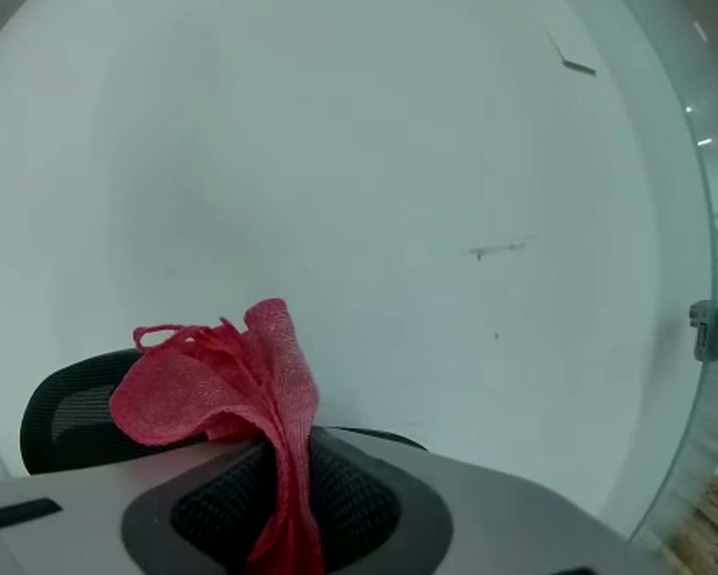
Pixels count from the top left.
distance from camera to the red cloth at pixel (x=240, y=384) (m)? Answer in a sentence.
The red cloth at pixel (x=240, y=384) has a depth from the camera of 0.093m.
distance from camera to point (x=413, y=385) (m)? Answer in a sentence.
Point (x=413, y=385) has a depth from the camera of 0.291m.
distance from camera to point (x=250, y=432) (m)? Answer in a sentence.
Point (x=250, y=432) has a depth from the camera of 0.086m.
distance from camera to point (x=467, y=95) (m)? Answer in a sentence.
Point (x=467, y=95) has a depth from the camera of 0.276m.
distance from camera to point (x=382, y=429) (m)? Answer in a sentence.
Point (x=382, y=429) has a depth from the camera of 0.290m.
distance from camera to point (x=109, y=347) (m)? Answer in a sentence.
Point (x=109, y=347) has a depth from the camera of 0.253m.
